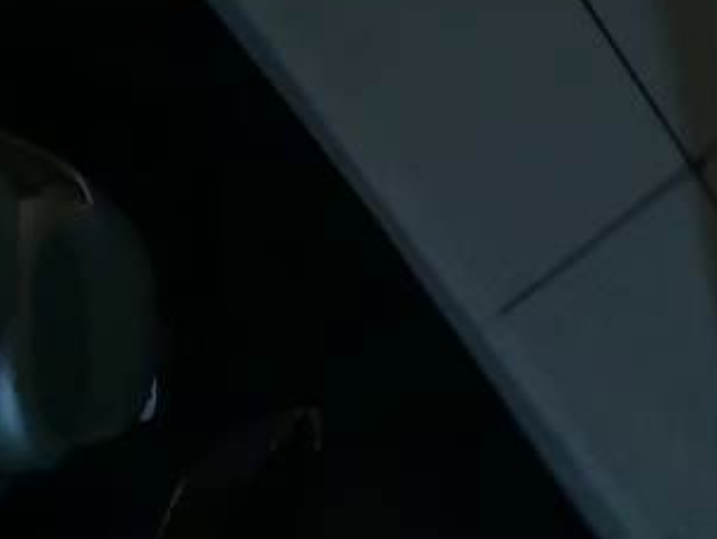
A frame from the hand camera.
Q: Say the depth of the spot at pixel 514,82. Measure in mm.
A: 624mm
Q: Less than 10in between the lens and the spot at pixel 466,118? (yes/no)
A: no
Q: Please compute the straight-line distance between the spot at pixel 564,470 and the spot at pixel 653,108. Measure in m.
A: 0.253m
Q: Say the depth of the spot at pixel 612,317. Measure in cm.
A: 64.2cm
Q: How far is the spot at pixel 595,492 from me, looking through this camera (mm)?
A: 650mm
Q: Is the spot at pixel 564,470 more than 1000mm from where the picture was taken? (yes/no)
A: no
